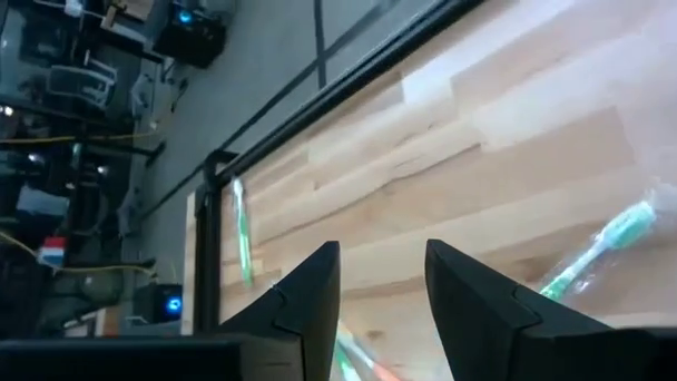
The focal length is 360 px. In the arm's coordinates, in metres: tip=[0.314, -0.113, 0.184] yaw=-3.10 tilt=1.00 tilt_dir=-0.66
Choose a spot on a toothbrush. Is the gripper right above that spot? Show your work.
Toothbrush: at (627, 227)
Going straight down, the gripper lands at: (600, 268)
Gap right in the image ≈ 0.017 m
Gap up in the image ≈ 0.024 m
Image right, in the arm's axes = (cos(yaw), sin(yaw)) = (cos(-3.10), sin(-3.10)) = (-0.999, -0.042)
Image up, in the arm's axes = (-sin(yaw), cos(yaw)) = (0.042, -0.999)
Move = gap right × image right + gap up × image up = 0.017 × (-0.999, -0.042) + 0.024 × (0.042, -0.999) = (-0.016, -0.025) m
Target = tip + move = (0.314, -0.113) + (-0.016, -0.025) = (0.298, -0.138) m
Distance to move = √((-0.016)² + (-0.025)²) = 0.030 m
Lined up (within 0.02 m)? 0.030 ≥ 0.02, so no
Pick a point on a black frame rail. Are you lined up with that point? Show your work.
Black frame rail: at (396, 51)
Going straight down, the gripper lands at: (600, 268)
Gap right in the image ≈ -0.157 m
Gap up in the image ≈ 0.230 m
Image right, in the arm's axes = (cos(yaw), sin(yaw)) = (cos(-3.10), sin(-3.10)) = (-0.999, -0.042)
Image up, in the arm's axes = (-sin(yaw), cos(yaw)) = (0.042, -0.999)
Move = gap right × image right + gap up × image up = -0.157 × (-0.999, -0.042) + 0.230 × (0.042, -0.999) = (0.167, -0.223) m
Target = tip + move = (0.314, -0.113) + (0.167, -0.223) = (0.481, -0.336) m
Distance to move = √(0.167² + (-0.223)²) = 0.279 m
Lined up (within 0.02 m)? 0.279 ≥ 0.02, so no
